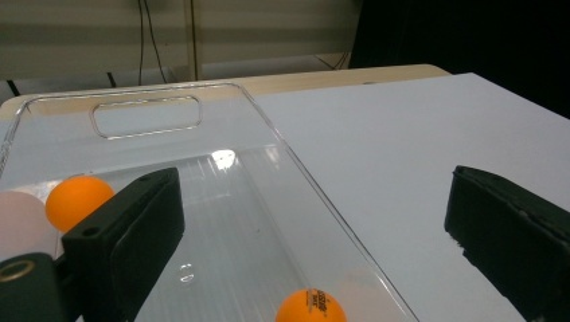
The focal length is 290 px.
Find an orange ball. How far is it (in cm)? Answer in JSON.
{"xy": [309, 305], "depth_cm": 15.5}
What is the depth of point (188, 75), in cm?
150.0
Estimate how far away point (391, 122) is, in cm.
40.7
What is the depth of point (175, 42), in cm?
134.5
